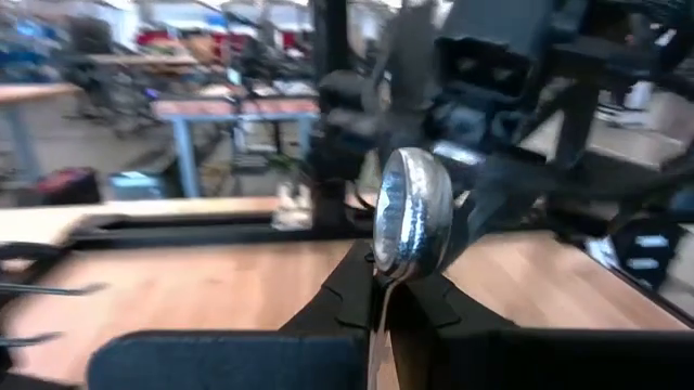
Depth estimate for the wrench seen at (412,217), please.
7.1 cm
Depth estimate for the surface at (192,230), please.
52.6 cm
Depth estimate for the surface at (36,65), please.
392.3 cm
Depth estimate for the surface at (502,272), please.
45.8 cm
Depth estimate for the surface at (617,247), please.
58.2 cm
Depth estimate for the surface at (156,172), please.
174.7 cm
